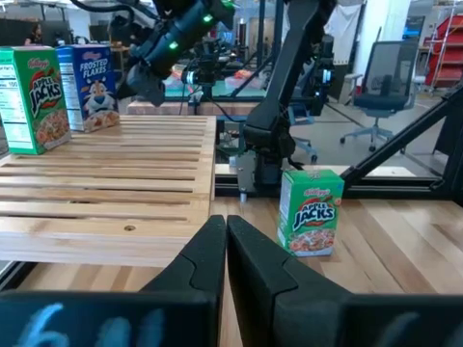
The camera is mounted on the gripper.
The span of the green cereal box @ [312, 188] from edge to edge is 7.9 centimeters.
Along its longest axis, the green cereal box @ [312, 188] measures 12.6 centimeters.
